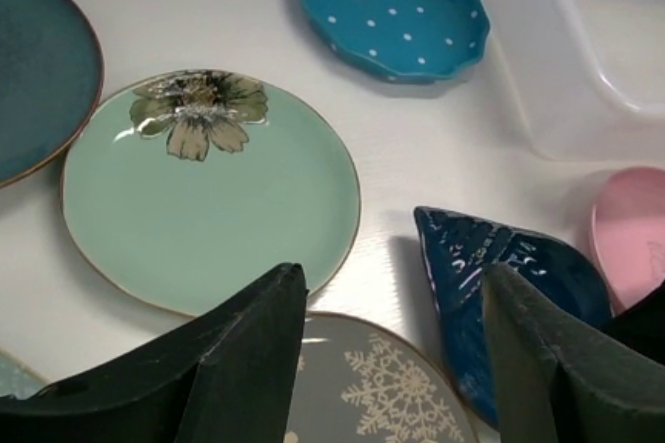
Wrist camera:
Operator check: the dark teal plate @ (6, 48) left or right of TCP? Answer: left
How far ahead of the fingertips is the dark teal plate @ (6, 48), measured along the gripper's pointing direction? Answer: 26.0 centimetres
